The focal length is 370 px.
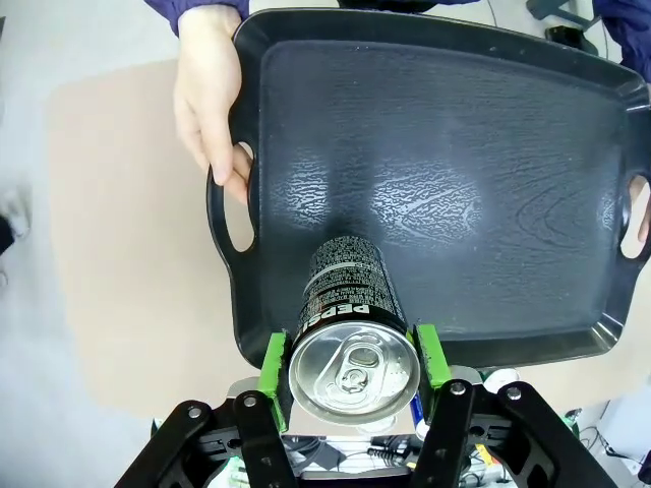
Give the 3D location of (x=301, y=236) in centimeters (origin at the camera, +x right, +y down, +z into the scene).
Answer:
(-1.8, -1.0, 30.3)

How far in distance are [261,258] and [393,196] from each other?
0.120 metres

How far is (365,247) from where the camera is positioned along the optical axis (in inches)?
8.56

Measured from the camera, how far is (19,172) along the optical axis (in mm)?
1325

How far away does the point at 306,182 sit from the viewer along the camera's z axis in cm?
29.1

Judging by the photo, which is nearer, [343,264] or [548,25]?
[343,264]

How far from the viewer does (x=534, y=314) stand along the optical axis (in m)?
0.315

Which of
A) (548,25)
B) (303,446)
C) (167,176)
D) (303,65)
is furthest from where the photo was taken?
(548,25)

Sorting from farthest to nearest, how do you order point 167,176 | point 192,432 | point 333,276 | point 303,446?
point 303,446 > point 167,176 > point 333,276 > point 192,432

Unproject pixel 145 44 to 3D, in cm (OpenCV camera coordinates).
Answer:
(-71.1, -81.8, 119.3)

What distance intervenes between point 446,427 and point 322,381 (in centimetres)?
5.5

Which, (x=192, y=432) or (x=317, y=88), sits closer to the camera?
(x=192, y=432)

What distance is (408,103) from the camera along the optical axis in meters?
0.270

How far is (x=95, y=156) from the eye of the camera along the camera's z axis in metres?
0.468

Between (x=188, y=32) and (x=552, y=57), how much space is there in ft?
0.945

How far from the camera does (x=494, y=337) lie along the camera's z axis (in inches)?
12.66

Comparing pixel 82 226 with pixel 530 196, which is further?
pixel 82 226

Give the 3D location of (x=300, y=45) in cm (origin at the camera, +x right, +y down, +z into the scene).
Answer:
(-1.8, -16.2, 26.2)

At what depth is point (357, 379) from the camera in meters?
0.129

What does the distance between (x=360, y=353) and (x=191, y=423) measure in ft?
0.205

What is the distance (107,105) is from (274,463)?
0.547 meters

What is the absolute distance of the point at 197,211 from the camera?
1.590 ft

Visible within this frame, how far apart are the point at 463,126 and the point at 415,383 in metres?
0.221
